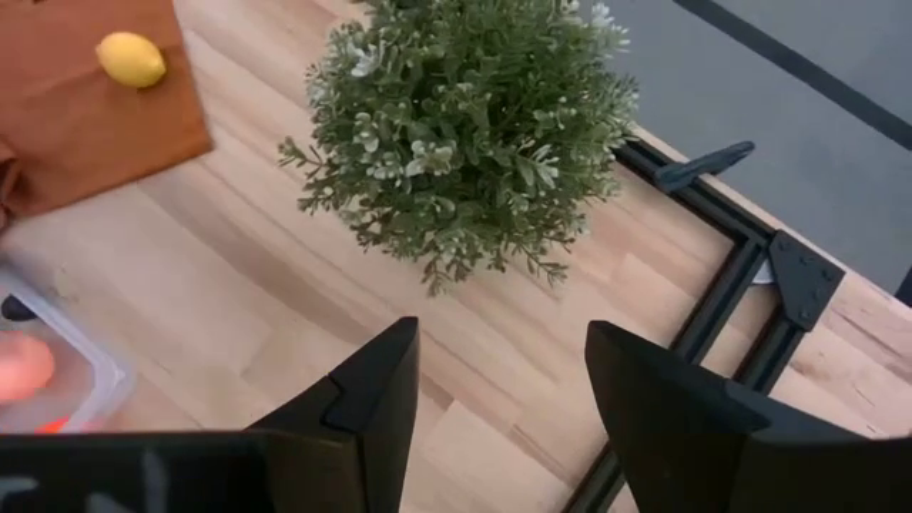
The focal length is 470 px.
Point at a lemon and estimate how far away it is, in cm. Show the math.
Location: (128, 60)
Endpoints: (114, 81), (148, 40)
Size in the image = √((148 − 114)² + (81 − 40)²) = 53 px
Actual size ≈ 4.5 cm
Distance = focal length × actual size ÷ size in the image = 470 × 4.5 ÷ 53 = 39.9 cm
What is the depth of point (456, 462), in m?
0.364
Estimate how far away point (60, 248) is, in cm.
39.3
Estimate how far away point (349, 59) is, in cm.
21.7
